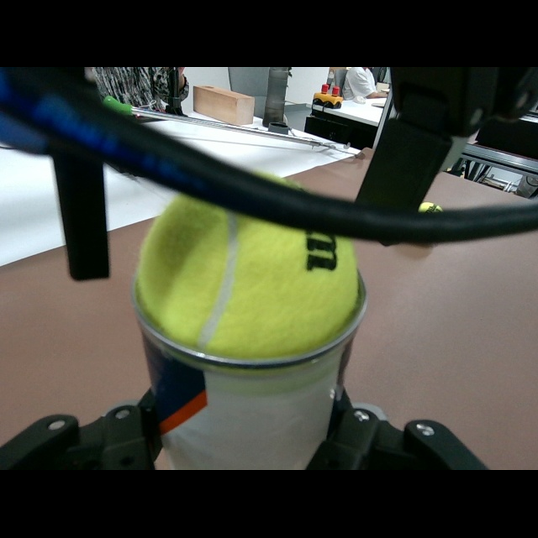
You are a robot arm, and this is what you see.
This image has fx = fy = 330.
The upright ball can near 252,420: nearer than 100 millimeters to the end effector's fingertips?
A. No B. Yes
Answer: B
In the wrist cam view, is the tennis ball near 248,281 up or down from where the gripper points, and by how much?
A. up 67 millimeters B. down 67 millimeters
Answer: A
